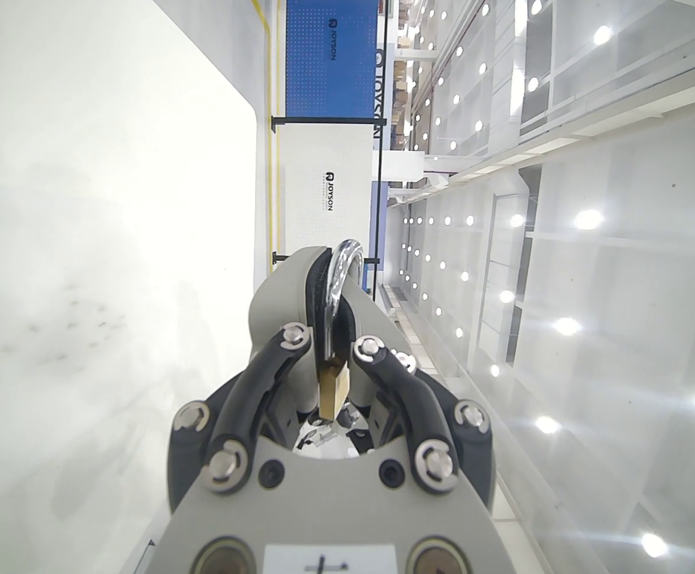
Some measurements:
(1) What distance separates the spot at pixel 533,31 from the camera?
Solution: Roughly 5.48 metres.
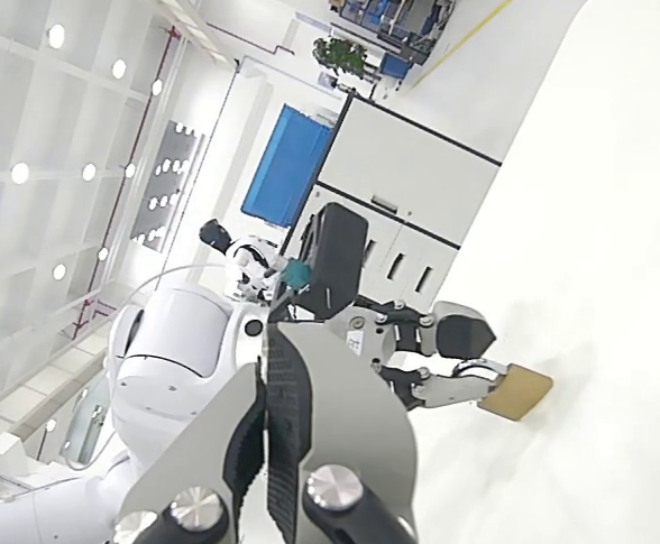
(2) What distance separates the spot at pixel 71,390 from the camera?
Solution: Roughly 5.79 metres.
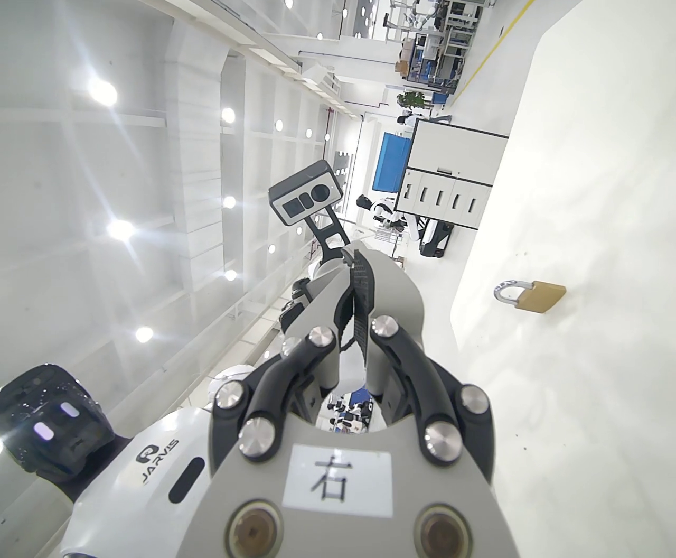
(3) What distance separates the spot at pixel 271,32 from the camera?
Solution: Roughly 3.86 metres.
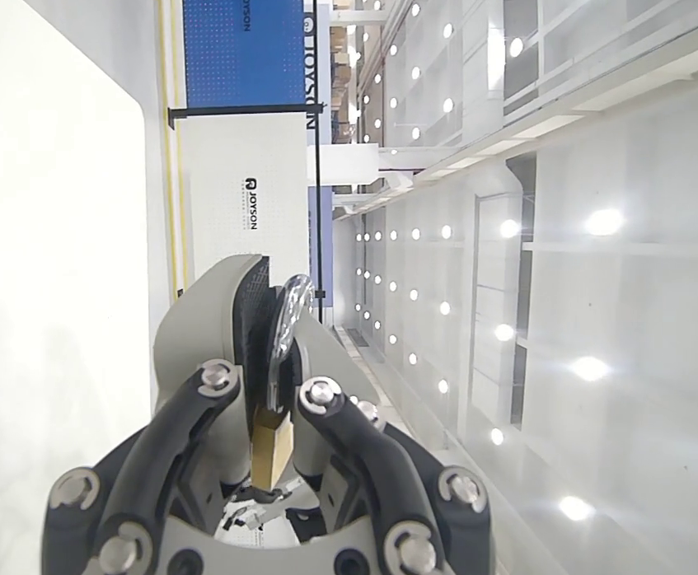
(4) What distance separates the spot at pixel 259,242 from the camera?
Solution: Roughly 2.98 metres.
